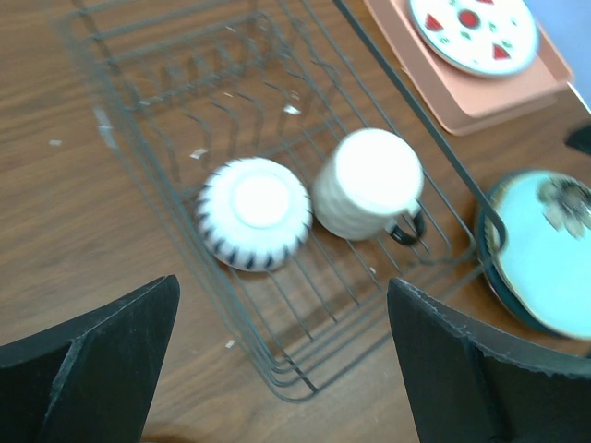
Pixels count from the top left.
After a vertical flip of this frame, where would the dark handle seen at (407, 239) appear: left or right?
right
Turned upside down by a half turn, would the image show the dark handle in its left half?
yes
